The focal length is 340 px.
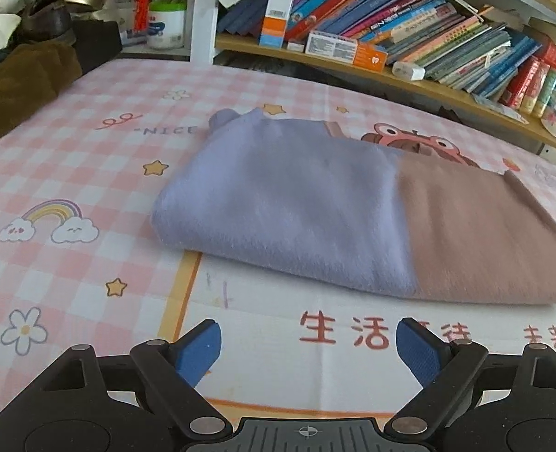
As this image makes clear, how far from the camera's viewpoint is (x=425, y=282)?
0.238 m

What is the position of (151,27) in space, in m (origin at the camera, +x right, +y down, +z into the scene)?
(-0.264, -0.401, 0.583)

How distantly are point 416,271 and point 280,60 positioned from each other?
59.7 cm

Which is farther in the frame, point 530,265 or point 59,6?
point 59,6

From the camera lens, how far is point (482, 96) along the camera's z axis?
602mm

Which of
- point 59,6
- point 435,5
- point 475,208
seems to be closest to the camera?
point 475,208

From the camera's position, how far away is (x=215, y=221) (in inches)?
9.32

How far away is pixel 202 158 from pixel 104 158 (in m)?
0.133

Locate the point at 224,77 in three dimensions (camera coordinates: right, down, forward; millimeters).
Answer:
(-91, -244, 528)

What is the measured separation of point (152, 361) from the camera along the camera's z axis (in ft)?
0.277

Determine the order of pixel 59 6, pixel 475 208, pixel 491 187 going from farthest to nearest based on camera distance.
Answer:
pixel 59 6 > pixel 491 187 > pixel 475 208

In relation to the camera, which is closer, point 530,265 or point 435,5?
point 530,265

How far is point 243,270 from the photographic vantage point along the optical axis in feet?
0.816

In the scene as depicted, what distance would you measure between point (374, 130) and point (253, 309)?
1.102 ft

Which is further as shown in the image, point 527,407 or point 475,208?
point 475,208

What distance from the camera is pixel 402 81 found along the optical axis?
56.0 cm

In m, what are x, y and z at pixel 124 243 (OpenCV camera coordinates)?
(-0.119, 0.013, 0.249)

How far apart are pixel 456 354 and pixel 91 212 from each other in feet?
0.936

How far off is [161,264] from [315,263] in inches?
4.36

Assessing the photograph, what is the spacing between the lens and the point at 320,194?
0.278 metres

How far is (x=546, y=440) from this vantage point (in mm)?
41

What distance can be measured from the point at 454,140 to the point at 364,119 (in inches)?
6.20

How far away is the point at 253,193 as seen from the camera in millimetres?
268
